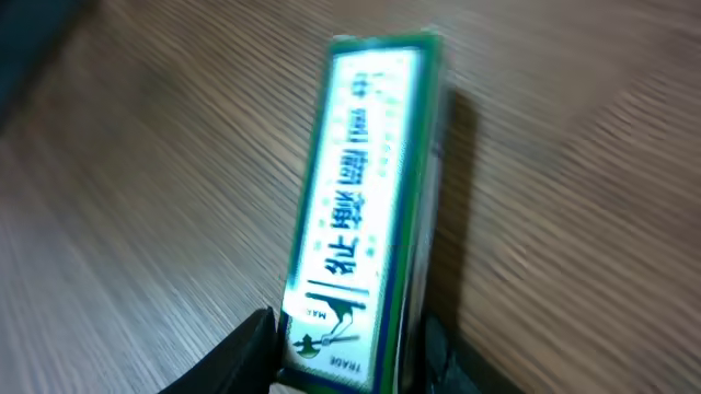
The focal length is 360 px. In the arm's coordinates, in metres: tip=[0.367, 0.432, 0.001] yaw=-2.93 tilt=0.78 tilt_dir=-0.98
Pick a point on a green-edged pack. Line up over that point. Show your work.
Green-edged pack: at (362, 186)
Where the gripper would land: (346, 326)
Offset right in the image ~ 0.010 m
Offset up in the image ~ 0.033 m
Image right, in the arm's axes = (cos(yaw), sin(yaw)) = (cos(-2.93), sin(-2.93)) = (-0.978, -0.210)
Image up, in the arm's axes = (-sin(yaw), cos(yaw)) = (0.210, -0.978)
Move = offset right * image right + offset up * image up = 0.010 * (-0.978, -0.210) + 0.033 * (0.210, -0.978) = (-0.003, -0.034) m
Goal = tip + move = (0.367, 0.432) + (-0.003, -0.034) = (0.364, 0.398) m
Length of the move = sqrt((-0.003)**2 + (-0.034)**2) = 0.034 m
Lined up before moving (within 0.02 m)? 0.034 >= 0.02, so no
